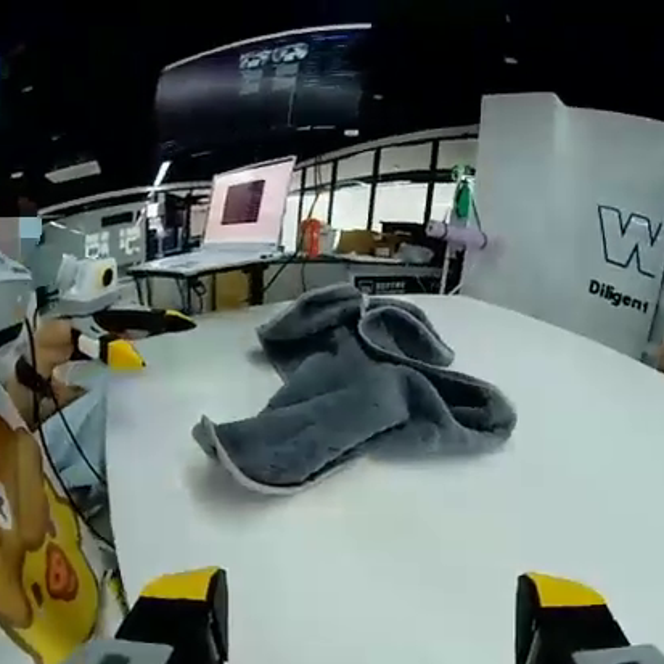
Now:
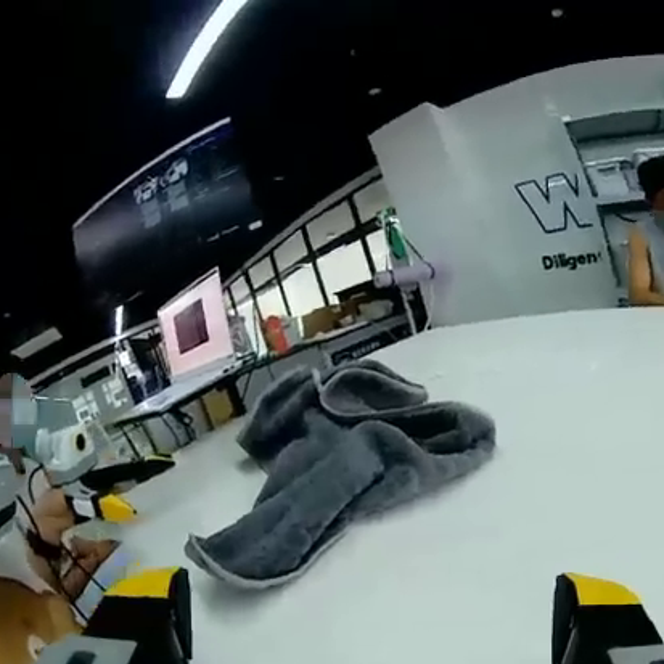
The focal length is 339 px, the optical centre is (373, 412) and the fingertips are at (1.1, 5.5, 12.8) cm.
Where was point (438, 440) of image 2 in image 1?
[462, 411]
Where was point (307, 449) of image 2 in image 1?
[333, 368]
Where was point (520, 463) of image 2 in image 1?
[527, 463]
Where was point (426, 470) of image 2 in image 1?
[449, 434]
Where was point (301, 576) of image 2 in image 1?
[302, 493]
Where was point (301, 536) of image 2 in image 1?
[318, 454]
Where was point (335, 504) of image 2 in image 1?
[356, 434]
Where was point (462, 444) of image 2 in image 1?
[482, 424]
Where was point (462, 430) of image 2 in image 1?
[488, 411]
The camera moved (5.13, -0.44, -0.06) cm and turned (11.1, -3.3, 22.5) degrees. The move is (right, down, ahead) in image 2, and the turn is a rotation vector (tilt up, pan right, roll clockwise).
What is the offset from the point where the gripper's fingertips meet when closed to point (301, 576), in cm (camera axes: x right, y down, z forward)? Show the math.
In image 1: (302, 493)
Lens distortion: too large to triangulate
Estimated depth ≈ 23.4 cm
Right of the camera ≈ -5.5 cm
Down from the camera ≈ 12.6 cm
From the fingertips = (right, down, depth) - fingertips = (-5.5, 12.6, 23.4) - (1.1, 5.5, 12.8) = (-6.6, 7.1, 10.6) cm
Between the fingers? no
